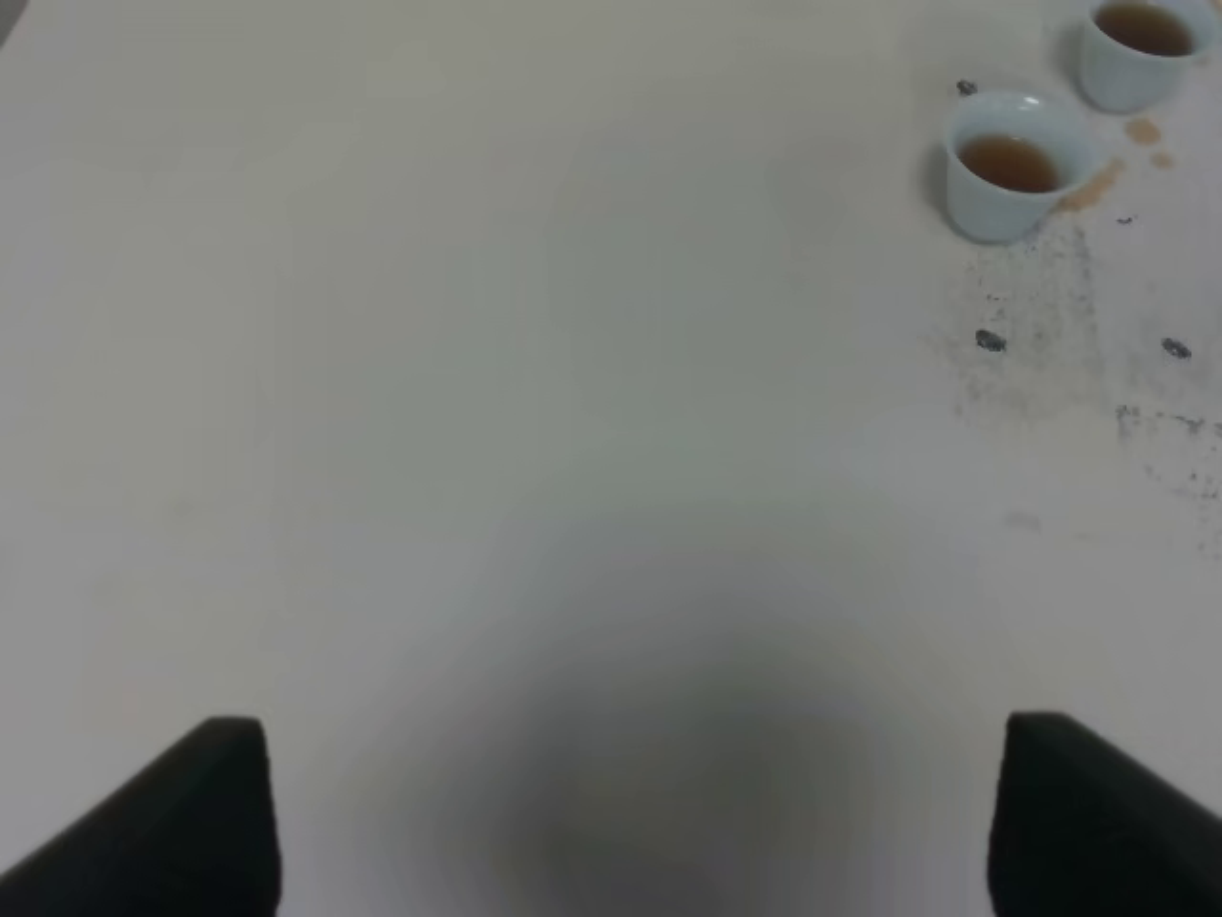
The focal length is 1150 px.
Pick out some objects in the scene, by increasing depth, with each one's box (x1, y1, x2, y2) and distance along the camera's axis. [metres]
1. white cup: [945, 92, 1098, 243], 0.450 m
2. white cup: [1079, 0, 1218, 113], 0.498 m

